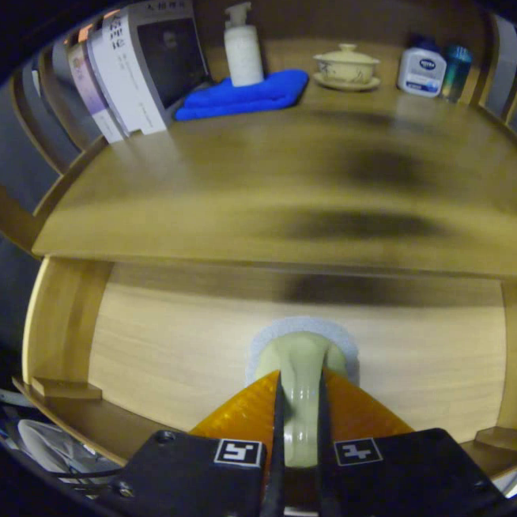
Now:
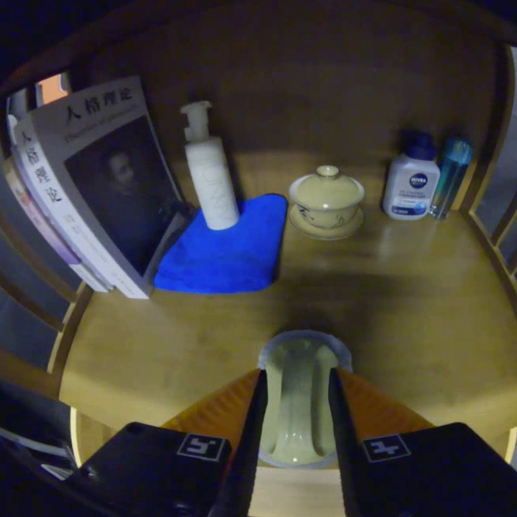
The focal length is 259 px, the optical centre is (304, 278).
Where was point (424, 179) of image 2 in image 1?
[432, 64]
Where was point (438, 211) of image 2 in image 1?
[449, 97]
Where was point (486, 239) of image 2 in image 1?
[498, 120]
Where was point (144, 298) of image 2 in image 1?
[161, 130]
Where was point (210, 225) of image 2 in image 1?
[236, 83]
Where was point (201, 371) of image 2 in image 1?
[210, 169]
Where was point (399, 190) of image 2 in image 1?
[411, 69]
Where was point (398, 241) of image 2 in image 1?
[413, 108]
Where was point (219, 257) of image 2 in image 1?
[244, 95]
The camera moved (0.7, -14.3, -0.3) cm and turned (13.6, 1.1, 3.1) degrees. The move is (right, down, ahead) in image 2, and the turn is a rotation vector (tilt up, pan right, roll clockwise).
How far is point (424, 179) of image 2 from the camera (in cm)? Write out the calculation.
In image 1: (432, 64)
Lens distortion: too large to triangulate
Depth ≈ 25.2 cm
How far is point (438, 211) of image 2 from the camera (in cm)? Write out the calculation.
In image 1: (449, 97)
Lens distortion: too large to triangulate
Depth ≈ 30.4 cm
